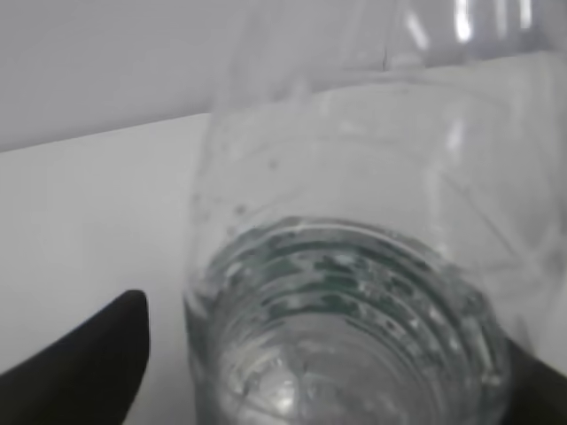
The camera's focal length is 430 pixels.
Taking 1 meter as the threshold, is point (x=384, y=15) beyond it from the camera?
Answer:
No.
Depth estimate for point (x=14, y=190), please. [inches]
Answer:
It's about 10.0 inches away.
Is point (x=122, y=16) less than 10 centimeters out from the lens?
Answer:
No.
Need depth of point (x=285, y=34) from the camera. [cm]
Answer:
Maybe 38.8 centimeters.
